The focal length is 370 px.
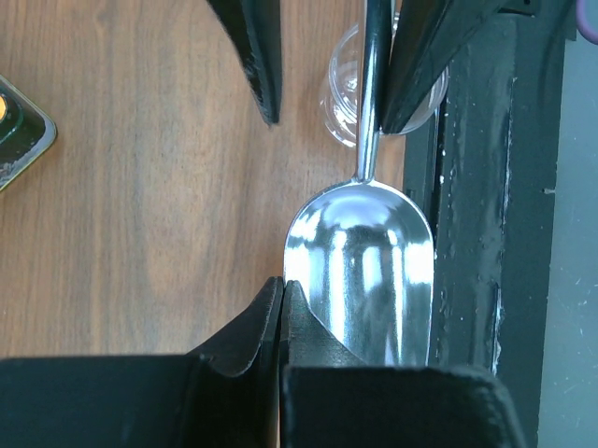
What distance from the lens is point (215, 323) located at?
0.926ft

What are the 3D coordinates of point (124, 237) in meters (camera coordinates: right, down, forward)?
(-0.136, 0.008, 0.274)

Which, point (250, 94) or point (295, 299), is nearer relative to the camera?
point (295, 299)

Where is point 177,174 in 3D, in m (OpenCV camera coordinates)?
(-0.099, -0.041, 0.282)

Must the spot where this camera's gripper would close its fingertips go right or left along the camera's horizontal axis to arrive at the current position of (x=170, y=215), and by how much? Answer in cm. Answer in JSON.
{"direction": "left", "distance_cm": 9.5}

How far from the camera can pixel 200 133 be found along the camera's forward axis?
0.937 ft

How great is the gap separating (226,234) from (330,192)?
166mm

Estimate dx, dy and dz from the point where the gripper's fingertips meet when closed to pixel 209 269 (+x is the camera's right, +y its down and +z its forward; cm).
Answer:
(-6.6, 0.8, 13.5)

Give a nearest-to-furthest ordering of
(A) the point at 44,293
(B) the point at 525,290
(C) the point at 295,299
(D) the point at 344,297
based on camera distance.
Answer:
(C) the point at 295,299 → (D) the point at 344,297 → (A) the point at 44,293 → (B) the point at 525,290

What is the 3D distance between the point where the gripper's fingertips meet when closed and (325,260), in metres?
0.02

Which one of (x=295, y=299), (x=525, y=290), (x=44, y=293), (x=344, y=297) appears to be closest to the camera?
(x=295, y=299)

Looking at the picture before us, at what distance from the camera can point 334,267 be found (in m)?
0.14

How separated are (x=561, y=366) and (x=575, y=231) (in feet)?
0.41

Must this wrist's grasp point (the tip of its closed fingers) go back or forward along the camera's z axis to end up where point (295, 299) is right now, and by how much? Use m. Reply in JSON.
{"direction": "back", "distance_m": 0.032}

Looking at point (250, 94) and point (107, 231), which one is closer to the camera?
point (107, 231)

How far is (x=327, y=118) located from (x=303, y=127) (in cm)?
2.2

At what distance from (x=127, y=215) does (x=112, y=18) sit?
0.502 ft

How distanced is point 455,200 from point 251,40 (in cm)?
27.1

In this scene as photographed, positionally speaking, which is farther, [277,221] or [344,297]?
[277,221]

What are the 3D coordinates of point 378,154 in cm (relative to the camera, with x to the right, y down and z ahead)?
(6.3, -6.2, 30.9)

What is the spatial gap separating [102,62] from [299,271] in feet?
0.82

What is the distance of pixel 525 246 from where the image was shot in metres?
0.32

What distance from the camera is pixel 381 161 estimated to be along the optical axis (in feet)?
1.01

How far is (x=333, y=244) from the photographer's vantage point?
14.5cm

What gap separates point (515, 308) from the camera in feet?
1.04

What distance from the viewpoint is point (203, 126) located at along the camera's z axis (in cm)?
28.6

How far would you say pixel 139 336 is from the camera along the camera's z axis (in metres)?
0.27
